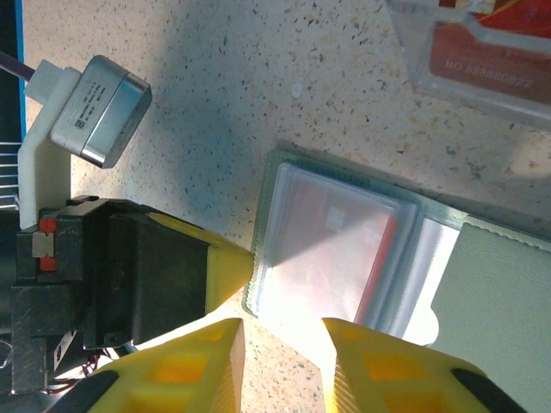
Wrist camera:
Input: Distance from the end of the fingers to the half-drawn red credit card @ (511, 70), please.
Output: 0.117 m
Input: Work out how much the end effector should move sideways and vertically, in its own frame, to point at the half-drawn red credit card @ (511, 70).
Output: right: 0.080 m / up: 0.064 m
